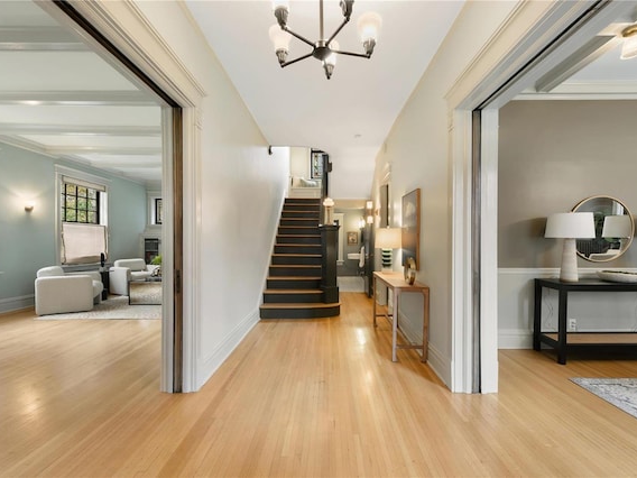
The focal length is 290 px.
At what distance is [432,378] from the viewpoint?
257 cm

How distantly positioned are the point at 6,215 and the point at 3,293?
135 centimetres

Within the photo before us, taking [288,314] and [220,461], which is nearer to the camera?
[220,461]

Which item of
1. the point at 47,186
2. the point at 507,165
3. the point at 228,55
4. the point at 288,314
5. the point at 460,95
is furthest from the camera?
the point at 47,186

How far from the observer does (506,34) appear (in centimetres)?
168

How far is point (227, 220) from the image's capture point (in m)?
3.24

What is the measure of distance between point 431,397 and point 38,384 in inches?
131

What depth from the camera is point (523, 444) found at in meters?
1.72

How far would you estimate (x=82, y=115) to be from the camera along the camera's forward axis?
4579 millimetres

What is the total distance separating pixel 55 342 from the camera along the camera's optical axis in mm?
3738

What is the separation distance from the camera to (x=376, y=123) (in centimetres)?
438

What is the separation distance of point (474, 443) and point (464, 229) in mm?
1452

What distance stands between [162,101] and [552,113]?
408 cm

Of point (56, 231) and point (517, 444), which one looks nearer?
point (517, 444)

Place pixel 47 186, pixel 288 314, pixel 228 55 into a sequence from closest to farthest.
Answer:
pixel 228 55, pixel 288 314, pixel 47 186

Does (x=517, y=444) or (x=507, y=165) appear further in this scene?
(x=507, y=165)

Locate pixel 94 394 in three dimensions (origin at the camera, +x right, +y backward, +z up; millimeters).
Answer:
(-1803, -2456, -1257)

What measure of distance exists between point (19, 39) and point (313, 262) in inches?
183

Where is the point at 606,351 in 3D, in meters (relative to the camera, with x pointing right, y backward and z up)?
(2.93, -2.87, -1.15)

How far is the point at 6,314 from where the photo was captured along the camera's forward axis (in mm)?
5179

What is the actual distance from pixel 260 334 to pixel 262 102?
118 inches

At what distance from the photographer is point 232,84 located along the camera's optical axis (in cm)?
331

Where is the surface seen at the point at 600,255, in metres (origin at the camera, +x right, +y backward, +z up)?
(3.28, -3.28, -0.19)
